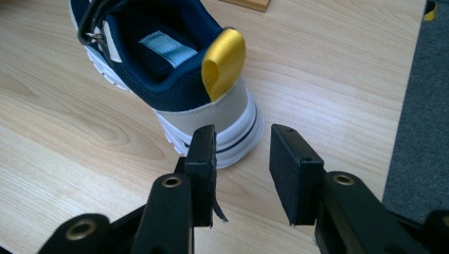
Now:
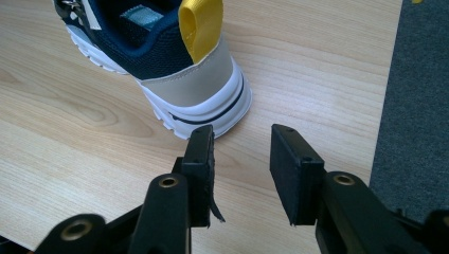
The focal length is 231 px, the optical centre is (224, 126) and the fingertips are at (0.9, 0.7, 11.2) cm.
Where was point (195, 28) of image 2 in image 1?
[216, 75]
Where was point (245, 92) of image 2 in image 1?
[257, 123]
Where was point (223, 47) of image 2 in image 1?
[241, 84]
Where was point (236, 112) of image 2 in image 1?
[248, 142]
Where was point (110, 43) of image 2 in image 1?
[130, 76]
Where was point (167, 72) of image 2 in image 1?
[185, 108]
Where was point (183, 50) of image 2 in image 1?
[202, 91]
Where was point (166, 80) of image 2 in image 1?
[183, 115]
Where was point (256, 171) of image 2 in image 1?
[264, 202]
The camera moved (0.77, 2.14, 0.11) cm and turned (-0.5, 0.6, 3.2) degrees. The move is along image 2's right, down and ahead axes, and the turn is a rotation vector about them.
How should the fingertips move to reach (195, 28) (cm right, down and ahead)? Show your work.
Match in image 1: (216, 75)
Lens distortion: small
With the camera's turn undone = (216, 75) rotated by (0.5, -0.6, -3.2) degrees = (211, 73)
Disparity in y = 73 - 28 = 45 px
Pixels from centre = 73 - 126 = -53 px
Depth = (focal length * move down - pixels from centre * move ahead) / disparity = (231 * 2.14 - (-53) * 0.11) / 45 = (494.34 - (-5.83)) / 45 = 500.17 / 45 = 11.1 cm
Right of the camera = (x - centre x) * depth / focal length = (195 - 224) * 11.1 / 231 = -1.4 cm
Down from the camera = (y - centre y) * depth / focal length = (28 - 126) * 11.1 / 231 = -4.7 cm
From the fingertips = (right, down, depth) - fingertips = (-1.4, -4.7, 11.1) - (0.9, 0.7, 11.2) = (-2.3, -5.4, -0.1) cm
Between the fingers? no
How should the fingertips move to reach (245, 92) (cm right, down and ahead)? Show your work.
Match in image 1: (257, 123)
Lens distortion: small
With the camera's turn undone = (257, 123) rotated by (0.5, -0.6, -3.2) degrees = (254, 119)
Disparity in y = 119 - 92 = 27 px
Pixels from centre = 119 - 126 = -7 px
Depth = (focal length * move down - pixels from centre * move ahead) / disparity = (231 * 2.14 - (-7) * 0.11) / 27 = (494.34 - (-0.77)) / 27 = 495.11 / 27 = 18.3 cm
Right of the camera = (x - centre x) * depth / focal length = (245 - 224) * 18.3 / 231 = 1.7 cm
Down from the camera = (y - centre y) * depth / focal length = (92 - 126) * 18.3 / 231 = -2.7 cm
From the fingertips = (right, down, depth) - fingertips = (1.7, -2.7, 18.3) - (0.9, 0.7, 11.2) = (0.8, -3.4, 7.1) cm
Between the fingers? no
